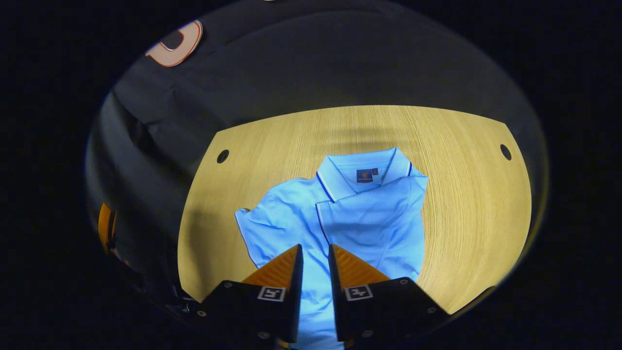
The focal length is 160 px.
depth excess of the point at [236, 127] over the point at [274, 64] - 11 inches
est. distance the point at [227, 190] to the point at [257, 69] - 14 inches
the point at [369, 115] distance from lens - 13 inches
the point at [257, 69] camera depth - 10 inches
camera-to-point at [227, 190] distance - 14 inches
